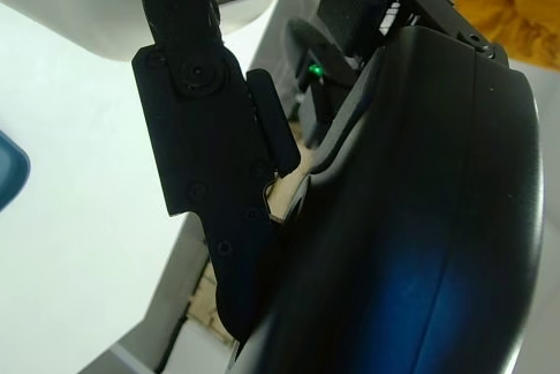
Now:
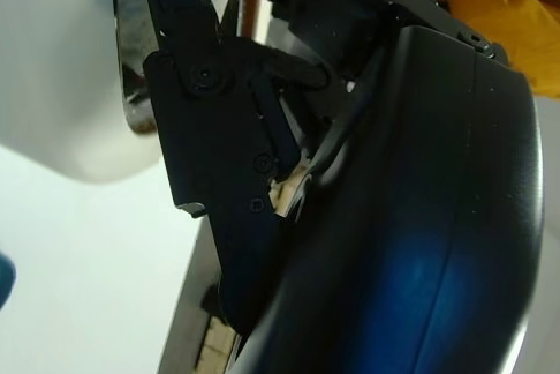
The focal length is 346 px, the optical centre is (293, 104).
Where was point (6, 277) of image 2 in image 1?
[20, 171]
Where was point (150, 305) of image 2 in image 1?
[155, 224]
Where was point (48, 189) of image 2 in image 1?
[66, 95]
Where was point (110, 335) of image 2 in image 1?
[115, 244]
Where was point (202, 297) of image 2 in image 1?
[204, 233]
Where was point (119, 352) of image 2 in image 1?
[122, 261]
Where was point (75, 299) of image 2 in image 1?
[85, 205]
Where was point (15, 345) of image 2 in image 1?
[25, 237]
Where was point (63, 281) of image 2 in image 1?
[75, 185]
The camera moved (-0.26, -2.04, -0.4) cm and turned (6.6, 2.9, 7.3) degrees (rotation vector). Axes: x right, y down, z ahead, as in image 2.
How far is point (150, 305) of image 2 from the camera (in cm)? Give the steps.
Same point in image 1: (155, 224)
Lens distortion: small
Without the rotation = (155, 224) rotated by (-6.6, -2.9, -7.3) degrees = (147, 293)
Shift in y = 293 - 305 = -12 px
Pixels from centre = 293 - 104 = 189 px
Depth = (focal length · move down - pixels from centre · move ahead) / shift = (346 · (-2.04) - 189 · (-0.4)) / (-12) = (-705.84 - (-75.6)) / (-12) = -630.24 / (-12) = 52.5 cm
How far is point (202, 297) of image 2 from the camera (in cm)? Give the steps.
Same point in image 1: (204, 233)
Lens distortion: small
Without the rotation = (204, 233) rotated by (-6.6, -2.9, -7.3) degrees = (201, 295)
Shift in y = 295 - 297 = -2 px, too small to triangulate
Depth ≈ 315.7 cm
